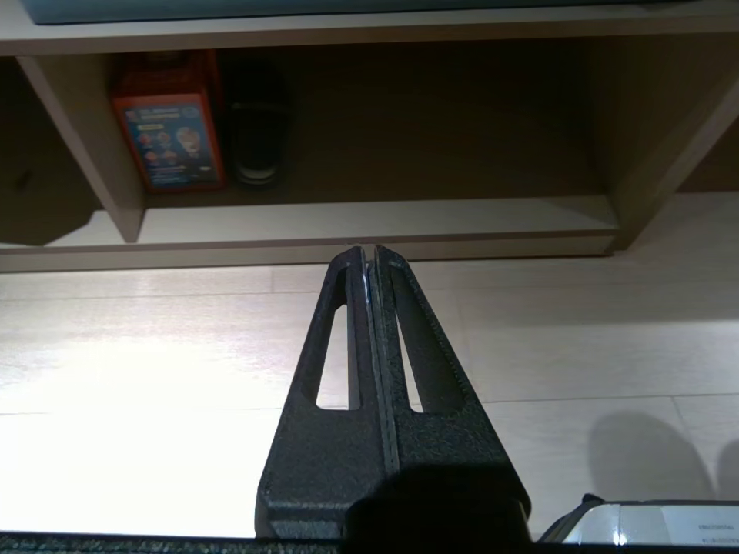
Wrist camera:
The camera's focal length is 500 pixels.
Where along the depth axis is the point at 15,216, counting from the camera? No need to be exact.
about 0.80 m
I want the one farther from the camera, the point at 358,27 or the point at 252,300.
the point at 252,300
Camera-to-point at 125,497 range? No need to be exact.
about 0.65 m
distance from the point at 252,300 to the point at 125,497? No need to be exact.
about 0.34 m
